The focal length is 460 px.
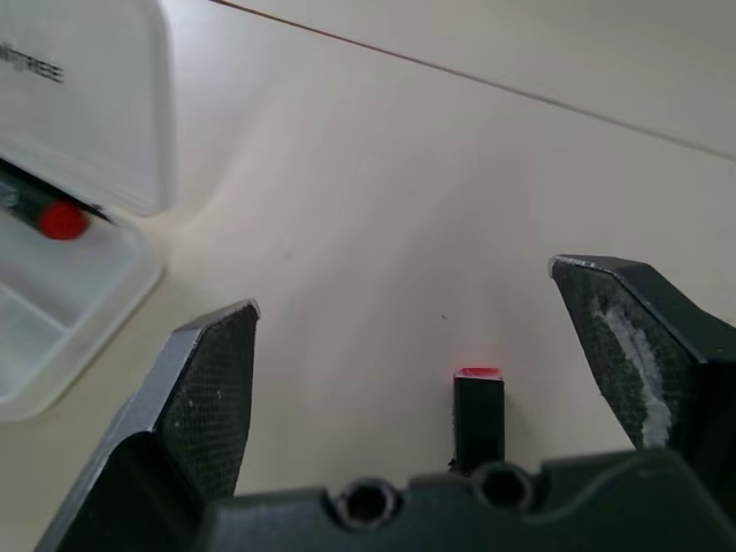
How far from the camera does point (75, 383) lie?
16.6cm

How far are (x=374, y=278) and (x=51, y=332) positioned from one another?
0.128 metres

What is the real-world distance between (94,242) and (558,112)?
23.4cm

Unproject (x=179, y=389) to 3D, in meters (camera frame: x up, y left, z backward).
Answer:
(-0.017, 0.027, -0.068)

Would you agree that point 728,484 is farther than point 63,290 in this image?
No

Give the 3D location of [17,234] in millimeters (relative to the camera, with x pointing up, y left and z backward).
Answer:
(18, 147, -192)

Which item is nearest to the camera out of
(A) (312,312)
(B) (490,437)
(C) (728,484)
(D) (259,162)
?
(C) (728,484)

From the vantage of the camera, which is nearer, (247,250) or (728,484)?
(728,484)

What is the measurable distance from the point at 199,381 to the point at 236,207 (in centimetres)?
14.4

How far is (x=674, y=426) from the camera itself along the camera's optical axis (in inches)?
2.51

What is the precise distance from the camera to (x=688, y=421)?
6.2 cm

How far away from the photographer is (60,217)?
0.193 meters

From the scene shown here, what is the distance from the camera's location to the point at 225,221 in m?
0.202

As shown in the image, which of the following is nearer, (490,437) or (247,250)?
(490,437)

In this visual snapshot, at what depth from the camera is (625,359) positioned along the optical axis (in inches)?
2.99

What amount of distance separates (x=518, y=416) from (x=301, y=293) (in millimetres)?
94

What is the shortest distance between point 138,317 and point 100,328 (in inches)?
0.55

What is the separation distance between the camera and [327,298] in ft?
0.606

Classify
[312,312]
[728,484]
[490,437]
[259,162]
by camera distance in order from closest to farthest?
[728,484]
[490,437]
[312,312]
[259,162]

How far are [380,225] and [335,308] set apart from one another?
0.044 metres

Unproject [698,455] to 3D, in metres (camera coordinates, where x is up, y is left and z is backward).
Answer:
(-0.024, -0.046, -0.061)

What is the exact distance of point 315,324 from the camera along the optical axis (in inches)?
7.04

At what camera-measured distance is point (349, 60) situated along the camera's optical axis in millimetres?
257
